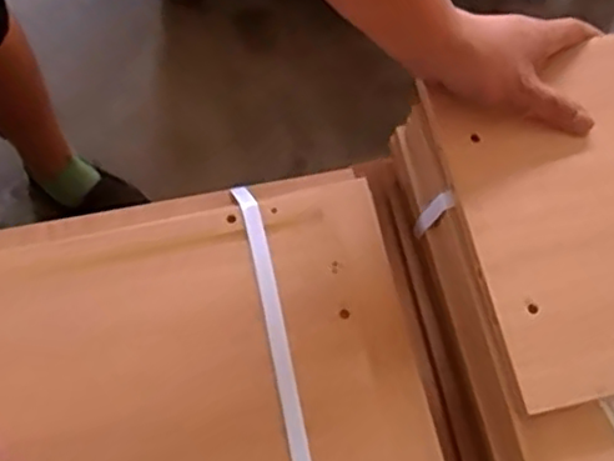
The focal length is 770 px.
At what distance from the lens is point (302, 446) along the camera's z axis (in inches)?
19.91

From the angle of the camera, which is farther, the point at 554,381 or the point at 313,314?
the point at 313,314

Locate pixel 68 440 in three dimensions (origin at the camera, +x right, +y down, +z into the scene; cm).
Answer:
(-16.2, 14.2, 53.6)

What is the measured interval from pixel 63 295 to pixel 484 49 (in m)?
0.347

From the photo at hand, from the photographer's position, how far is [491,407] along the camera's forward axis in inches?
20.44

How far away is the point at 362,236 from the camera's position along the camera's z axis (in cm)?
57.3

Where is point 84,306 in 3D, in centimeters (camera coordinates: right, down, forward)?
(-16.3, 5.5, 57.2)

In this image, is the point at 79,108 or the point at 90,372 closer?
the point at 90,372

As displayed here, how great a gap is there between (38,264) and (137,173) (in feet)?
1.835

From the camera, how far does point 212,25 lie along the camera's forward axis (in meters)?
1.253

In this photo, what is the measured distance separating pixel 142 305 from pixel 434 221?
226mm

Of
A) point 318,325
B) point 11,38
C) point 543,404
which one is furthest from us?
point 11,38

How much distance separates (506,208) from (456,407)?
158mm

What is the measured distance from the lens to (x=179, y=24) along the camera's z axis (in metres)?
1.253

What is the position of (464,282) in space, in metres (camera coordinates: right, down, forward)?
(0.110, 0.036, 0.538)

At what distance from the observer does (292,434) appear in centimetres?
50.8

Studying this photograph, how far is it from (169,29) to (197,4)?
0.219ft

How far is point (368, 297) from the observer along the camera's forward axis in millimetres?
546

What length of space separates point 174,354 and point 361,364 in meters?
0.142

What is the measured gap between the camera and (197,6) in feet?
4.133

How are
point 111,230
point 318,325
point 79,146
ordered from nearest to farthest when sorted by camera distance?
point 318,325, point 111,230, point 79,146

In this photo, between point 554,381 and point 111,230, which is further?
point 111,230

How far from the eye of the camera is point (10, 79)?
2.827 ft
